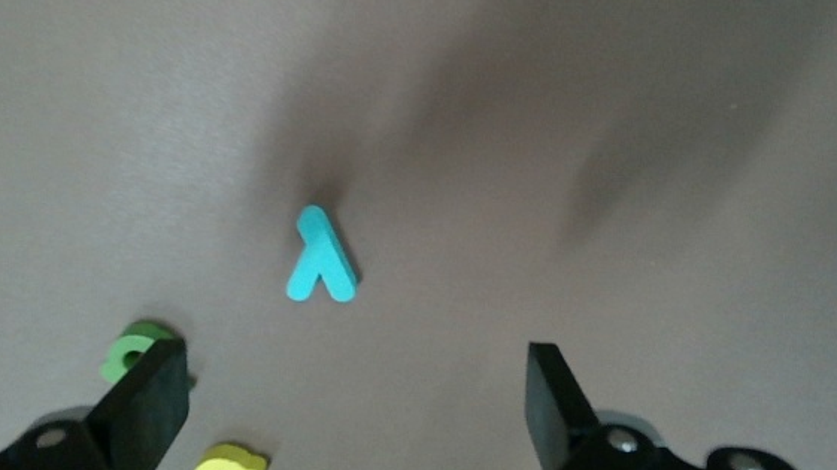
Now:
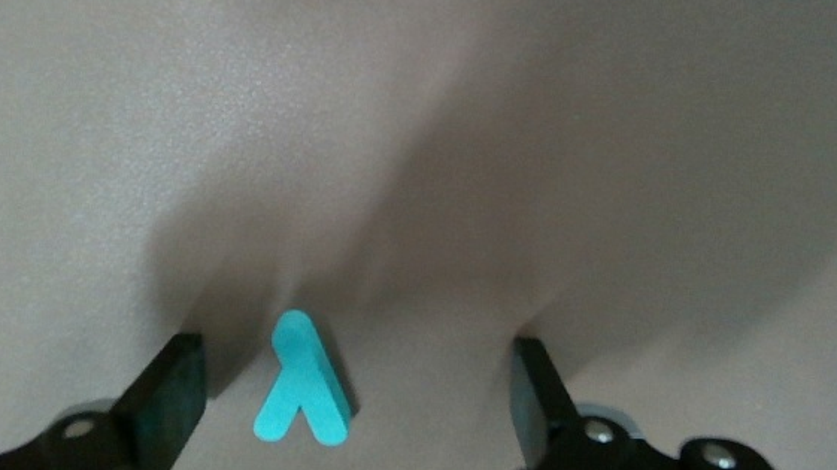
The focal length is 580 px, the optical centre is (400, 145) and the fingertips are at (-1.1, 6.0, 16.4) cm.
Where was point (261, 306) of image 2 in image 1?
[288, 202]
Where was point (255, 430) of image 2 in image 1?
[287, 292]
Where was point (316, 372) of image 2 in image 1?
[331, 249]
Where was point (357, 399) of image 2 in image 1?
[361, 270]
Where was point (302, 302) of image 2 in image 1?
[318, 199]
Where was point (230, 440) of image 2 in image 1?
[269, 300]
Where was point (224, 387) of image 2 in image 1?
[262, 259]
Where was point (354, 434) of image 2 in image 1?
[360, 296]
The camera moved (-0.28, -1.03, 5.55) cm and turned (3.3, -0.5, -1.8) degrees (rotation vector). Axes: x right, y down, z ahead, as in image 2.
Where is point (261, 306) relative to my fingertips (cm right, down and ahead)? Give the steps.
In image 1: (288, 202)
Lens distortion: small
With the camera's turn undone = (288, 202) rotated by (-3.3, 0.5, 1.8) degrees = (290, 232)
Disparity in y = 232 - 306 = -74 px
Pixels from centre = 232 - 145 = 87 px
Depth = (focal length * move down - pixels from centre * move ahead) / disparity = (580 * (-1.03) - 87 * 5.55) / (-74) = (-597.4 - 482.85) / (-74) = -1080.25 / (-74) = 14.6 cm
Right of the camera = (x - centre x) * depth / focal length = (261 - 400) * 14.6 / 580 = -3.5 cm
Down from the camera = (y - centre y) * depth / focal length = (306 - 145) * 14.6 / 580 = 4.1 cm
Offset = (right, down, depth) - fingertips = (-3.5, 4.1, 14.6) - (-1.1, 6.0, 16.4) = (-2.4, -1.9, -1.8) cm
Between the fingers? no
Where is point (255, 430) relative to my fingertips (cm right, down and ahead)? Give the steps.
In image 1: (287, 292)
Lens distortion: small
With the camera's turn undone = (287, 292) rotated by (-3.3, 0.5, 1.8) degrees = (285, 324)
Disparity in y = 324 - 430 = -106 px
Pixels from centre = 324 - 145 = 179 px
Depth = (focal length * move down - pixels from centre * move ahead) / disparity = (580 * (-1.03) - 179 * 5.55) / (-106) = (-597.4 - 993.45) / (-106) = -1590.85 / (-106) = 15.0 cm
Right of the camera = (x - centre x) * depth / focal length = (255 - 400) * 15.0 / 580 = -3.8 cm
Down from the camera = (y - centre y) * depth / focal length = (430 - 145) * 15.0 / 580 = 7.4 cm
Offset = (right, down, depth) - fingertips = (-3.8, 7.4, 15.0) - (-1.1, 6.0, 16.4) = (-2.7, 1.4, -1.4) cm
Between the fingers? maybe
